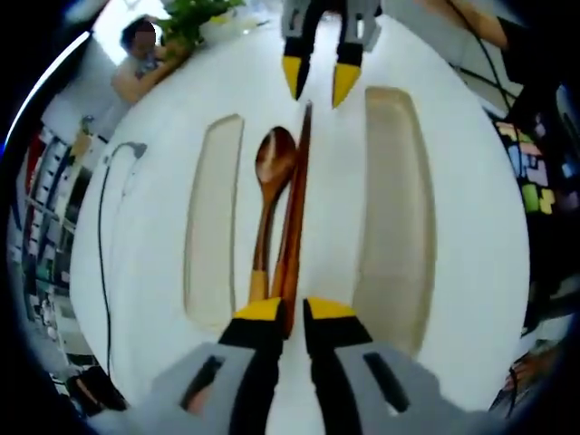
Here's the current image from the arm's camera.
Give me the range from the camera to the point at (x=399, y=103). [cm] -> 15.9 centimetres
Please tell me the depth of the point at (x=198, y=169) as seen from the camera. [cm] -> 19.8 centimetres
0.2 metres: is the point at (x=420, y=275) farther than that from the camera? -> no
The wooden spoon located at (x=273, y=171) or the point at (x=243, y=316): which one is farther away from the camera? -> the wooden spoon located at (x=273, y=171)
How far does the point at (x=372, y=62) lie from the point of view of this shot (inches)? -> 8.1 inches
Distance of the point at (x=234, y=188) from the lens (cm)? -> 17.3 centimetres
